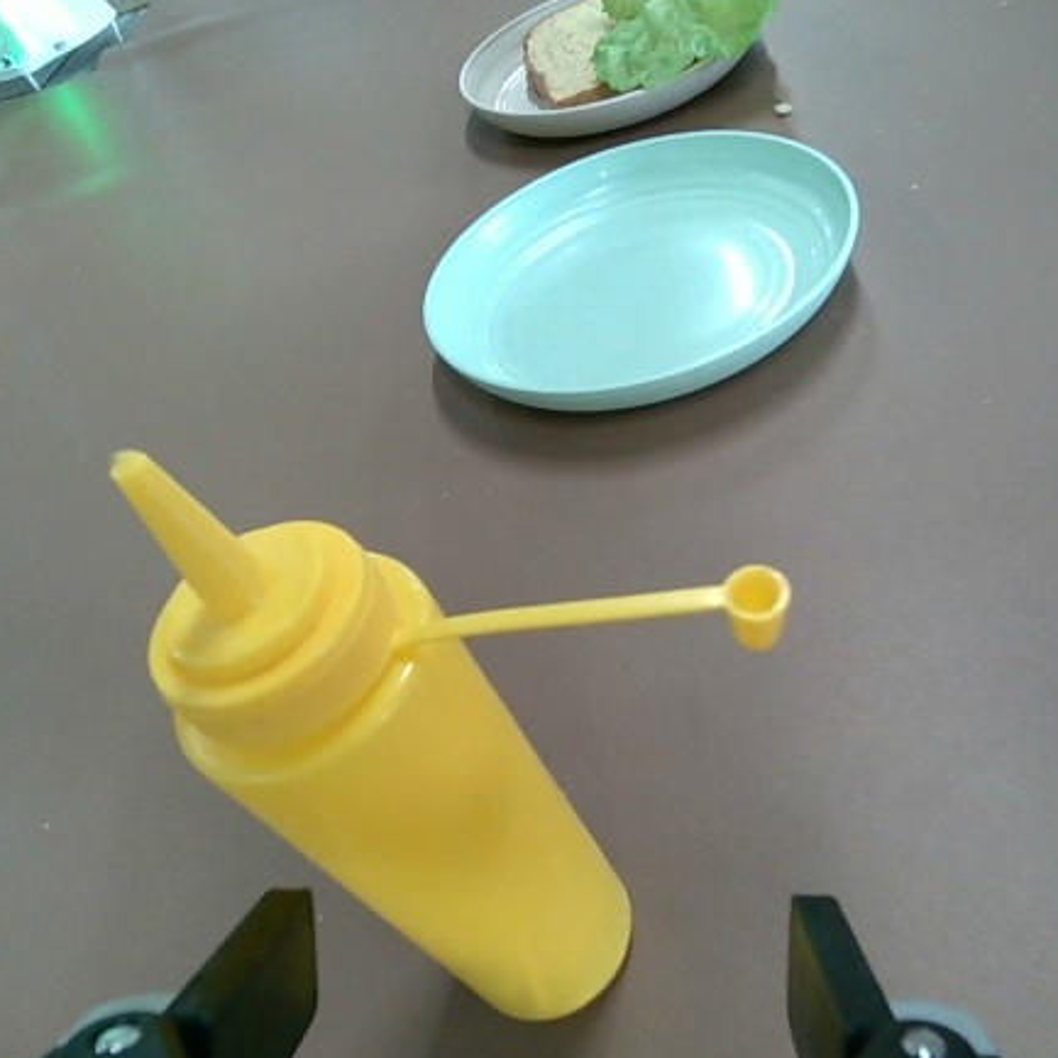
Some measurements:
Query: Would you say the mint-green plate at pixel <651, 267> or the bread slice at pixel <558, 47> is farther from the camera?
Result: the bread slice
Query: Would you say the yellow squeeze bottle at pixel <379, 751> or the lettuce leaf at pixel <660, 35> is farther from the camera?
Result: the lettuce leaf
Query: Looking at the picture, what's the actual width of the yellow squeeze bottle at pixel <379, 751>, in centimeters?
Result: 4.1 cm
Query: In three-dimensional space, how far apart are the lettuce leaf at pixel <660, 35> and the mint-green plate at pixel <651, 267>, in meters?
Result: 0.185 m
